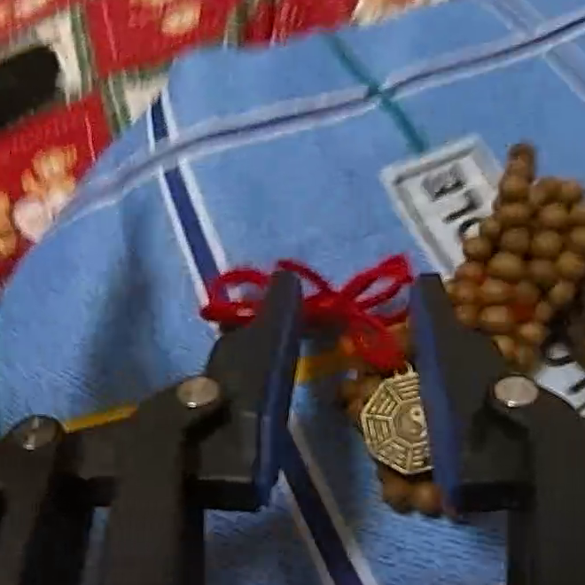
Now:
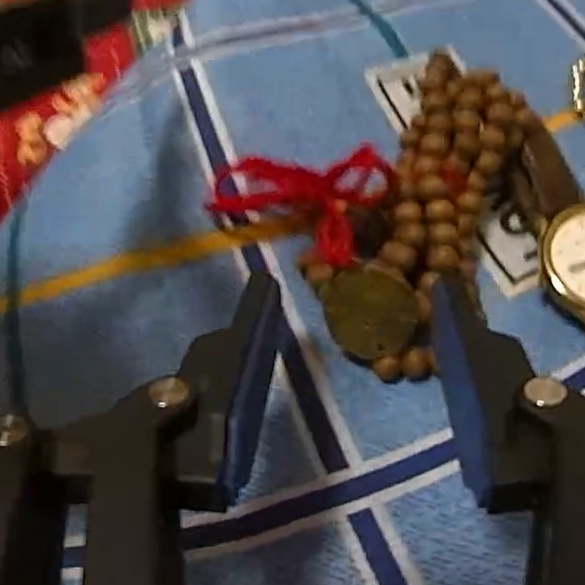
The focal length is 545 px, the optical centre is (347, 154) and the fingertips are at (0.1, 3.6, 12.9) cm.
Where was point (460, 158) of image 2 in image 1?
[531, 286]
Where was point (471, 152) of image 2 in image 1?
[544, 280]
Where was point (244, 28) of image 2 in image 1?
[235, 118]
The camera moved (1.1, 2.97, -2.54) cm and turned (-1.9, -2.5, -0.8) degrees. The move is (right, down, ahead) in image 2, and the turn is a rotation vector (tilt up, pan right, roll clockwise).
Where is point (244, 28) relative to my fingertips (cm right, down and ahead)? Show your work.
In image 1: (235, 118)
Lens distortion: small
Corrected for the turn = (235, 118) rotated by (1.9, 2.5, 0.8) degrees = (260, 99)
Disparity in y = 99 - 28 = 71 px
Pixels from centre = 99 - 154 = -55 px
Depth = (focal length · move down - pixels from centre · move ahead) / disparity = (545 · 2.97 - (-55) · (-2.54)) / 71 = (1618.65 - 139.7) / 71 = 1478.95 / 71 = 20.8 cm
Right of the camera ≈ -4.1 cm
Down from the camera ≈ -4.9 cm
From the fingertips = (right, down, depth) - fingertips = (-4.1, -4.9, 20.8) - (0.1, 3.6, 12.9) = (-4.2, -8.5, 7.9) cm
Is that point where the fingertips would close? no
